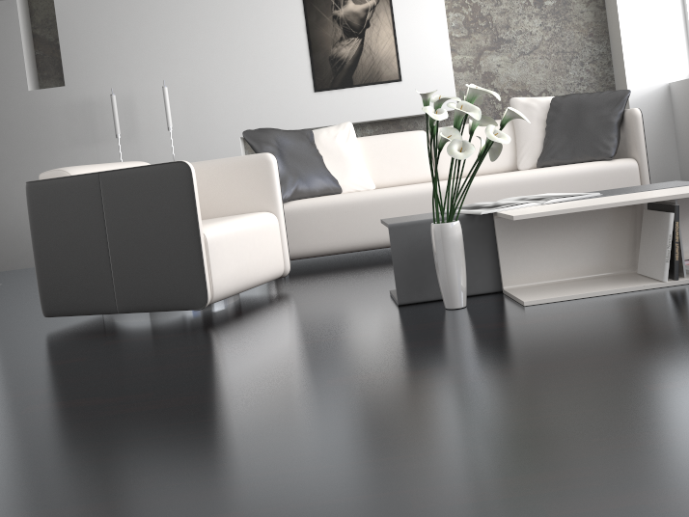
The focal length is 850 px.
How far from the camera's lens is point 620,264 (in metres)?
3.27

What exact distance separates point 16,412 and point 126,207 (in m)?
1.30

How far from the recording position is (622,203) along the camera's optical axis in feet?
9.68

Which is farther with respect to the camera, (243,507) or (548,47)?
(548,47)

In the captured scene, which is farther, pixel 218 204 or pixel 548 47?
pixel 548 47

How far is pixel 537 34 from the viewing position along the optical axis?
732cm

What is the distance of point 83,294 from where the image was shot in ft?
12.1

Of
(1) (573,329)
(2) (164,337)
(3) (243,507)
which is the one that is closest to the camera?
(3) (243,507)

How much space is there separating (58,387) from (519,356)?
139 cm

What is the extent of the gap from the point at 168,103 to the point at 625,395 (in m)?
5.48

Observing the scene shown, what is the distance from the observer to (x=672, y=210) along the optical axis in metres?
2.99

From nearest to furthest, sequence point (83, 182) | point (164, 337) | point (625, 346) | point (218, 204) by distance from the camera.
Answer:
point (625, 346)
point (164, 337)
point (83, 182)
point (218, 204)

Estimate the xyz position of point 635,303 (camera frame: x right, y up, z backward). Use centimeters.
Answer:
(94, -14, -280)

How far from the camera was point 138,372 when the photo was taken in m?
2.70

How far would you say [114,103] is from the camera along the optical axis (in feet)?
22.4

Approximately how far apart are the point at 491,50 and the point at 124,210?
4674 millimetres

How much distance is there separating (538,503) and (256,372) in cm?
124

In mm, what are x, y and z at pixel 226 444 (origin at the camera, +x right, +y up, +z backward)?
(-258, -402, -1897)

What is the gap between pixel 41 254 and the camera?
148 inches

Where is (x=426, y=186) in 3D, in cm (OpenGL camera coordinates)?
(46, 40, -476)

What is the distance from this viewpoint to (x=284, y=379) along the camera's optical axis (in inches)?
94.1

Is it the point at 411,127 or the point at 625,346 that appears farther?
the point at 411,127

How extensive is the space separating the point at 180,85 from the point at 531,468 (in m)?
6.02
